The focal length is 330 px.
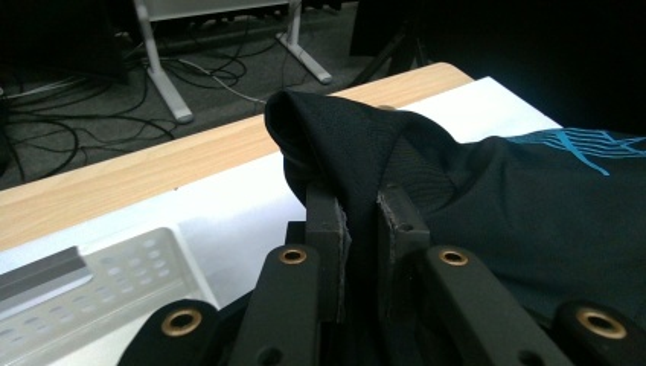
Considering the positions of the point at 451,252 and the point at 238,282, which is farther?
the point at 238,282

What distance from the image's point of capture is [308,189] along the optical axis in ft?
0.331

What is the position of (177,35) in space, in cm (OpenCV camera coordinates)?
(-78.0, -79.3, 177.4)

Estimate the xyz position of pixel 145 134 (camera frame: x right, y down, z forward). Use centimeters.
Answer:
(-69.8, -18.8, 130.2)

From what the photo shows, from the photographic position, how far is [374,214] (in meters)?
0.095

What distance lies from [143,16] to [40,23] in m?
0.341

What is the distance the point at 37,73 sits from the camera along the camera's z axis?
1.420 meters

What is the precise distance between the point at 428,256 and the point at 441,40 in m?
1.588

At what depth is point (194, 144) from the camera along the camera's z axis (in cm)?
44.4

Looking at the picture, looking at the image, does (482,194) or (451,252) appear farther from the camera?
(482,194)

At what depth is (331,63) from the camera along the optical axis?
1.828 metres

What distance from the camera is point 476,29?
120.8 centimetres

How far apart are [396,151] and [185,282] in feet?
0.817

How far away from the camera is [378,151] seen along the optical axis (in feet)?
0.369

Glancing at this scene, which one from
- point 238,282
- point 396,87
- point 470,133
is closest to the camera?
point 238,282

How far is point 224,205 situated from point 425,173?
27.5 centimetres

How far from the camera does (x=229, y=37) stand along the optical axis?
72.88 inches
